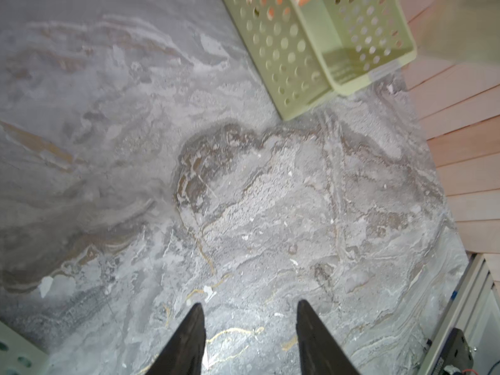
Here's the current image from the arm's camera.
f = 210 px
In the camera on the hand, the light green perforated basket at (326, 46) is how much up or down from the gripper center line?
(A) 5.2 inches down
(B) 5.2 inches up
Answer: B
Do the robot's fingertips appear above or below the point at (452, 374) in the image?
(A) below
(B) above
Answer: B
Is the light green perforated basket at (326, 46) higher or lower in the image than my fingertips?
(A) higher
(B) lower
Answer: A
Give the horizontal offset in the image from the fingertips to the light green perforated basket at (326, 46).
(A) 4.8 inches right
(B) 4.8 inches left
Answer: A
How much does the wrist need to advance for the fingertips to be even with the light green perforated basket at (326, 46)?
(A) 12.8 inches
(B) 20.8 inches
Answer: A
